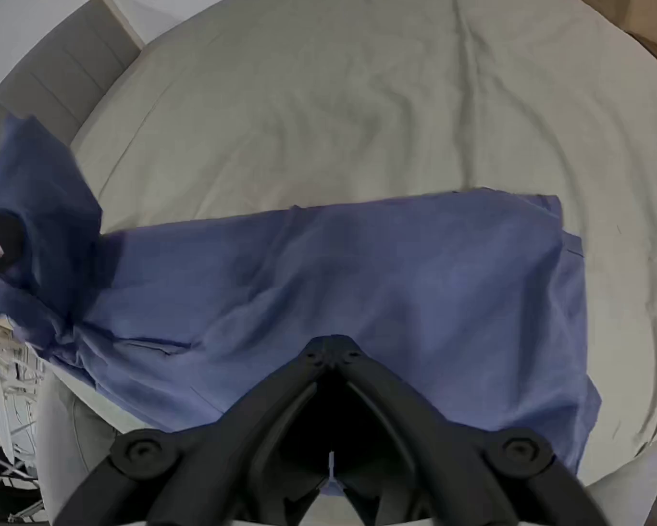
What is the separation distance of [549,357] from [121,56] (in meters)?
1.364

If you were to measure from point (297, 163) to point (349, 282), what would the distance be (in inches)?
4.58

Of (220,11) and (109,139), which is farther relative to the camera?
(220,11)

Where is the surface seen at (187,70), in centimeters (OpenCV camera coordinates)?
(-27.0, -35.1, 37.8)

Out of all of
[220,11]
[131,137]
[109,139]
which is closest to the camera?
[131,137]

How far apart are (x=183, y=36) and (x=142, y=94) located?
0.319 m

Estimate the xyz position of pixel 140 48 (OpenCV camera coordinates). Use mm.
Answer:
(-818, -875, 722)

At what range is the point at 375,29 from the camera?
266mm

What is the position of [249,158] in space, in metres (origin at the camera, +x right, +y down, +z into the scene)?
(-0.074, -0.096, 0.233)

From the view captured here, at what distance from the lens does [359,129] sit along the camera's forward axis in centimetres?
20.9

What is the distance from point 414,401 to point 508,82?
0.924 feet

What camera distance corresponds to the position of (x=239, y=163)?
0.235 meters

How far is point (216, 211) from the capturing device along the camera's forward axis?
0.222 metres

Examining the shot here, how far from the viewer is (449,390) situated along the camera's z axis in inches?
4.82

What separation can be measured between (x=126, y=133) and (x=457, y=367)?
56.0 cm

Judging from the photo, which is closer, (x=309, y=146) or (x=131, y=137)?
(x=309, y=146)

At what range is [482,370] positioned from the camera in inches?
4.74

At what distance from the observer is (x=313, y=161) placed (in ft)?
0.692

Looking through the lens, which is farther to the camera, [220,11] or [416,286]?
[220,11]

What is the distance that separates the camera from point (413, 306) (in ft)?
0.466

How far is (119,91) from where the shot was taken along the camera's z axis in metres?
0.522

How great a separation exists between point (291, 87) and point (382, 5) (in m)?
0.246

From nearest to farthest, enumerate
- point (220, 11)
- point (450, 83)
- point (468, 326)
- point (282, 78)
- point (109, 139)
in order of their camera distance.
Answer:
point (468, 326) < point (450, 83) < point (282, 78) < point (109, 139) < point (220, 11)
